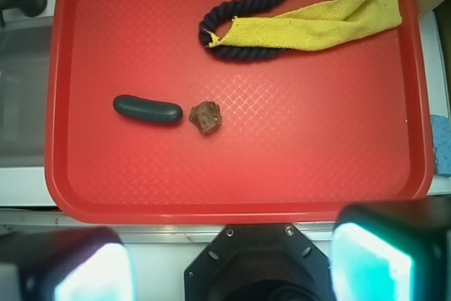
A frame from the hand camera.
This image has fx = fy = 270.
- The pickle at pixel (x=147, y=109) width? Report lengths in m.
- 0.022 metres wide.
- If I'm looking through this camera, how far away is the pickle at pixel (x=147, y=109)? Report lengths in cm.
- The camera is 27.4 centimetres from the pickle at pixel (x=147, y=109).
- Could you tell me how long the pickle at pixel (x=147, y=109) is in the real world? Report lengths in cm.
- 7.2 centimetres.
